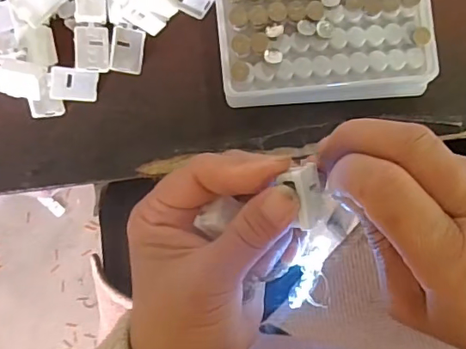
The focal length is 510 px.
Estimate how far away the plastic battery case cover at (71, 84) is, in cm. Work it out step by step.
Opposite edges: (48, 84), (97, 84)
Real span: about 3.0 cm
Span in the image = 97 - 48 = 49 px
Depth = focal length * real span / span in the image = 510 * 3.0 / 49 = 31.2 cm
